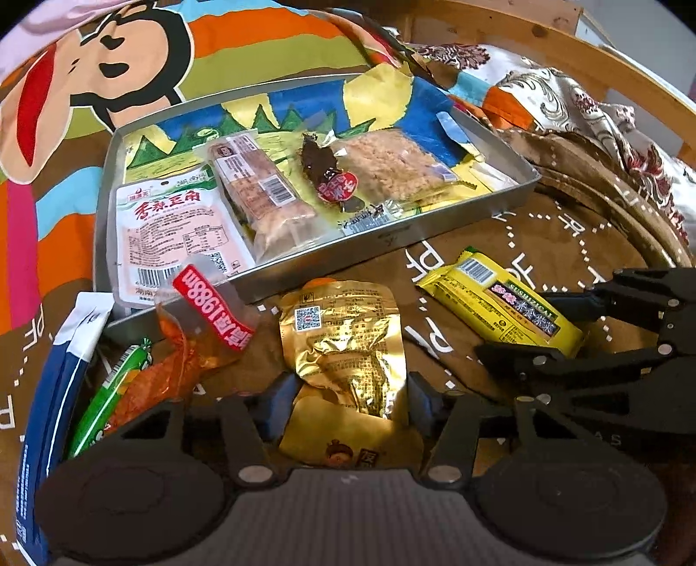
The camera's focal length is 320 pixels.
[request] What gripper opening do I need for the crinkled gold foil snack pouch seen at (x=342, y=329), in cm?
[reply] About 5.5 cm, judging by the image.
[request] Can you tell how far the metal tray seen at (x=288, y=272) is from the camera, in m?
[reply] I'd estimate 0.176 m.
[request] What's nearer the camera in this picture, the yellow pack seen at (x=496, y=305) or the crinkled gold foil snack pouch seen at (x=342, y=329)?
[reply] The crinkled gold foil snack pouch, by the look of it.
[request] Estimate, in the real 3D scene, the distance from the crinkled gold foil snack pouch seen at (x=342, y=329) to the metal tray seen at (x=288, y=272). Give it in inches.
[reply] About 1.9 in.
